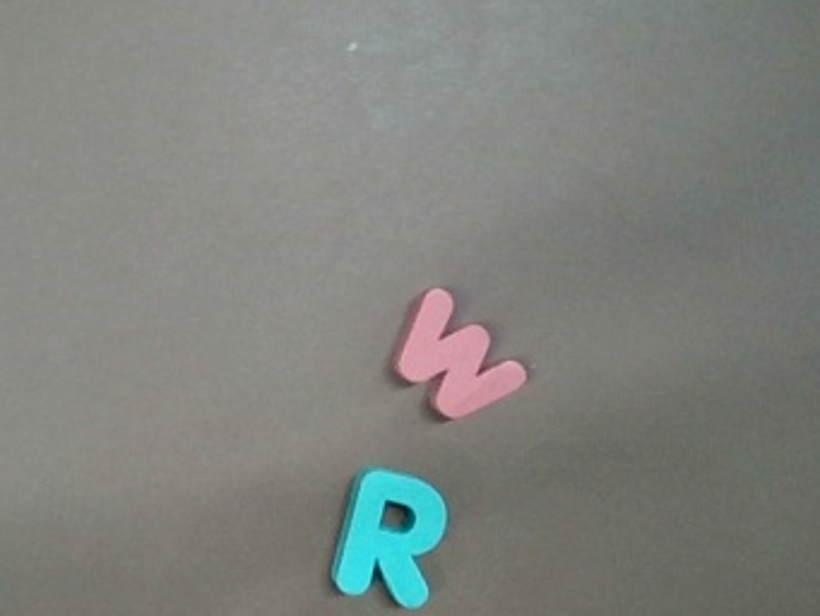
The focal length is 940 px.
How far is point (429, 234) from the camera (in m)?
0.254
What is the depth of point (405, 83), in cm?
25.2
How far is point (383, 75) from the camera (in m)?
0.251
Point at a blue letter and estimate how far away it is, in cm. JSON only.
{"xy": [371, 547], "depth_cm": 24.7}
